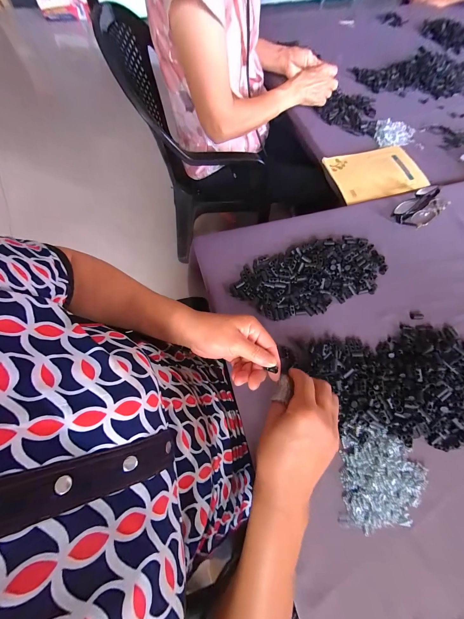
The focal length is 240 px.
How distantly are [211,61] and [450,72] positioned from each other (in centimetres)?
77.8

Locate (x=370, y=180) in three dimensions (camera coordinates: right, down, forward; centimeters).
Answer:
(31.3, -29.2, 53.4)

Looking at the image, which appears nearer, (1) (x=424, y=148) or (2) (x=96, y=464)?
(2) (x=96, y=464)

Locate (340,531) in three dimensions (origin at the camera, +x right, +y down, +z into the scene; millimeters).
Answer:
(140, 286, 304)

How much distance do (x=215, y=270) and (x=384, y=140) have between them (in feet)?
1.948

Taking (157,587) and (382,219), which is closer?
(157,587)

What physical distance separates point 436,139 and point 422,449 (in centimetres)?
76.3

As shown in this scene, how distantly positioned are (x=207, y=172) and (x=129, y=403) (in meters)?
0.689

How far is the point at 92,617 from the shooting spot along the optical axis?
0.131m

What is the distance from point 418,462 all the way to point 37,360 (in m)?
0.457

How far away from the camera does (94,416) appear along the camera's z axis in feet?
0.598

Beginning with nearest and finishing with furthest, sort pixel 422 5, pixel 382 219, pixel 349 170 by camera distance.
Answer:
pixel 382 219 < pixel 349 170 < pixel 422 5

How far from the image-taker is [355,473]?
308mm

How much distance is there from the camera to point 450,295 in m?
0.427

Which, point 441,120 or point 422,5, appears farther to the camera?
point 422,5

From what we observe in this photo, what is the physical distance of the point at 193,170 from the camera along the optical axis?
689mm

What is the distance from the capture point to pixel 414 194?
50.5 centimetres

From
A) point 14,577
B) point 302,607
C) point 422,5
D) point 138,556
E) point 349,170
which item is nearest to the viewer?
point 14,577

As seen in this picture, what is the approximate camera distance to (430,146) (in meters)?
0.619

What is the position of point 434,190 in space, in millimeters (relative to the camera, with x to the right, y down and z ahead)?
(422, -248, 493)

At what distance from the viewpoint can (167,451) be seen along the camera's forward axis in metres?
0.215

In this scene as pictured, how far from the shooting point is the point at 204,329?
0.945ft

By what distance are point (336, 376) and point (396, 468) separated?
13.2 centimetres
